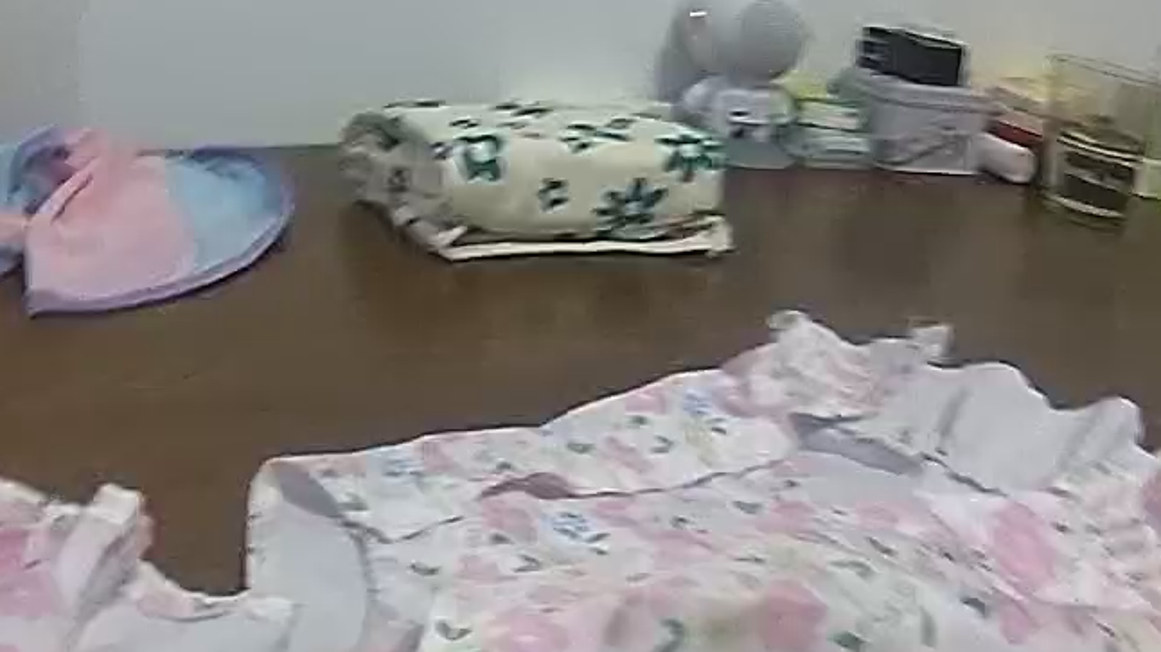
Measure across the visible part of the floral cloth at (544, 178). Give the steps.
True span ~ 18.7 cm
Endpoints: (351, 181), (721, 176)
Span in pixels = sqrt((721 - 351)**2 + (181 - 176)**2) = 370 px
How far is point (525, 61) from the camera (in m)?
0.847
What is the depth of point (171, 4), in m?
0.757
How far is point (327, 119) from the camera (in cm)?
82.1
